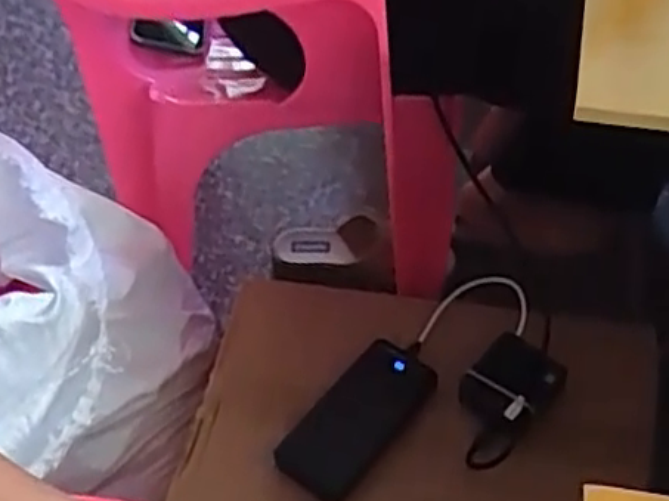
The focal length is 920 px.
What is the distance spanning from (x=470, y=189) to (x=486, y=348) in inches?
12.13

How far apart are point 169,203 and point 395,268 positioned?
0.948ft

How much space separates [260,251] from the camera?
4.016 feet

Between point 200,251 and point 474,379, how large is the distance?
50.9 cm

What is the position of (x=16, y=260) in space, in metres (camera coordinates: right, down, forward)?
(-0.288, 0.011, 0.877)

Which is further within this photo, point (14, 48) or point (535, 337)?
point (14, 48)

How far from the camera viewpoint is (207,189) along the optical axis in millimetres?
1308

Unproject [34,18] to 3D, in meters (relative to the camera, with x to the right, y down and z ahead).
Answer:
(-0.474, -0.368, 1.549)

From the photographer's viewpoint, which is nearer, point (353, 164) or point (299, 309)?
point (299, 309)

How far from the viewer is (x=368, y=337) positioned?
88.9 cm

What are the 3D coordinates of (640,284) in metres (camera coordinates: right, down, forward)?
(0.380, 0.042, 1.119)

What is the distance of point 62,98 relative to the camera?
1.407 metres

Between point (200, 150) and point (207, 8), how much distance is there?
0.281 m

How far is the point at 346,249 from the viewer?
117.8 cm

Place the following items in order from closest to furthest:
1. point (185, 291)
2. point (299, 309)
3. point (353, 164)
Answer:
point (299, 309) → point (185, 291) → point (353, 164)

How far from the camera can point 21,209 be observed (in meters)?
0.859

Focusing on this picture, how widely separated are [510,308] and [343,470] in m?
0.250

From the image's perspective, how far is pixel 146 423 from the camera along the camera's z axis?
0.962 m

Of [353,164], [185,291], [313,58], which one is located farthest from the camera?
[353,164]

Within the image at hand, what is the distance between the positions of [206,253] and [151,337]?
1.095 feet

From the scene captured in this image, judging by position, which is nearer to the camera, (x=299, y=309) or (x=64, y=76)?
(x=299, y=309)

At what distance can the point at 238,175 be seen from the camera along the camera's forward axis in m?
1.298

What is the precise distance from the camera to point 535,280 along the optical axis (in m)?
1.169
